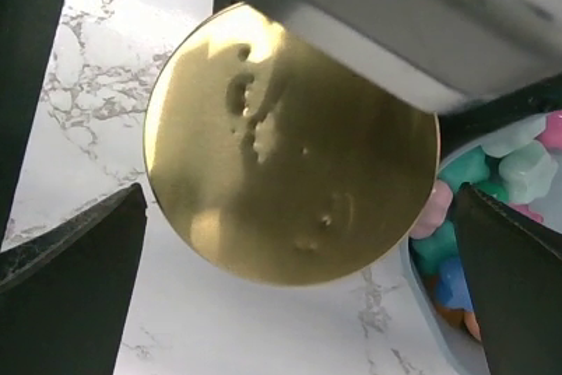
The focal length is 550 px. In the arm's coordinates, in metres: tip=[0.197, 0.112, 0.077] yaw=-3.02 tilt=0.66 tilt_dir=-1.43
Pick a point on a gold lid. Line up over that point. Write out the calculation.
Gold lid: pixel (294, 171)
Spot straight below the gripper: (298, 205)
Error right in the image: about -0.001 m
Error up in the image: about 0.010 m
Image right, in the arm's axes = (cos(yaw), sin(yaw)) = (cos(-3.02), sin(-3.02)) = (-0.993, -0.121)
Image up, in the arm's axes = (-sin(yaw), cos(yaw)) = (0.121, -0.993)
Move = error right * image right + error up * image up = -0.001 * (-0.993, -0.121) + 0.010 * (0.121, -0.993) = (0.002, -0.010) m
New position = tip + move = (0.197, 0.112) + (0.002, -0.010) = (0.199, 0.102) m
Distance to move = sqrt(0.002^2 + (-0.010)^2) = 0.010 m
Already lined up (within 0.02 m)? 0.010 < 0.02, so yes
